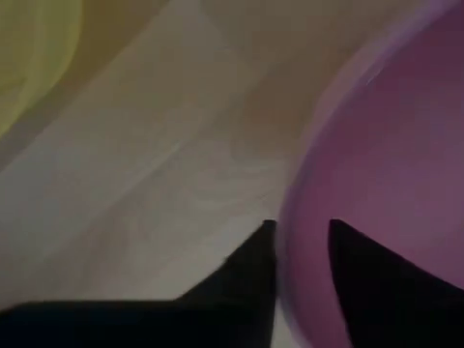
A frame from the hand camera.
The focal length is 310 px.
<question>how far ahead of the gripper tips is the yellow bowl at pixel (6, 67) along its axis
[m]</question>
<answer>0.029 metres.</answer>
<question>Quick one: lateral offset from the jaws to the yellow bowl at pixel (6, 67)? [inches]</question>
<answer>Left by 4.5 inches.</answer>
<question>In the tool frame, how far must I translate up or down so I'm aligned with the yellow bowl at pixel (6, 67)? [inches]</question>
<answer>Up by 2.1 inches.</answer>
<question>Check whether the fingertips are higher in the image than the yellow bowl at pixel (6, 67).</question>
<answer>No.</answer>
